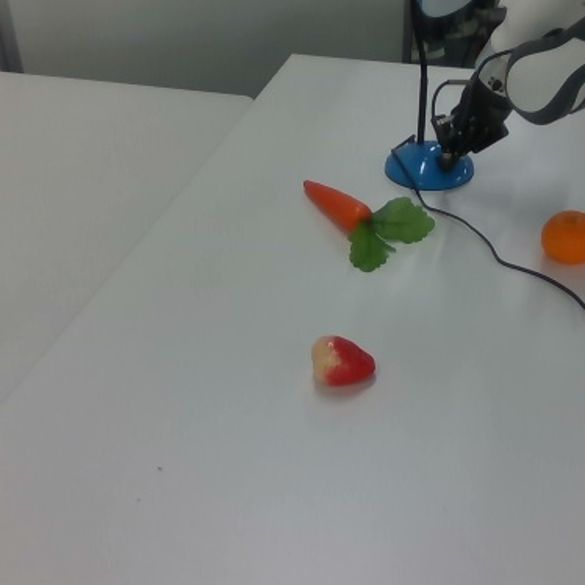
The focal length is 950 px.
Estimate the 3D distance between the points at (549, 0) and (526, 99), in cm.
13.5
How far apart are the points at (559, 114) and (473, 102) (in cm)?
20.0
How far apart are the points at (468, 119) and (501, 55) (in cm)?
12.2
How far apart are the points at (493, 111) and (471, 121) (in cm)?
4.9
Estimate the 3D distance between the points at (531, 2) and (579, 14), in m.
0.06
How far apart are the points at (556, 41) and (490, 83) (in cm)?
17.9
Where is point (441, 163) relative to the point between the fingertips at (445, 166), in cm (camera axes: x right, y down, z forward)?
-0.8, -0.2, -2.0
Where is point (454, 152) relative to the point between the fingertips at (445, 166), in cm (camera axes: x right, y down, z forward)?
0.6, -1.4, -4.4
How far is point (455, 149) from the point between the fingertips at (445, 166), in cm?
5.3
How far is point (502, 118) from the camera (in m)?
1.32
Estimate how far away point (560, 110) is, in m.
1.12
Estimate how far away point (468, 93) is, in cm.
131.4
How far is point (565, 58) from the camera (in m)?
1.09
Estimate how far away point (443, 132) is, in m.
1.35
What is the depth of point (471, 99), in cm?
131.1
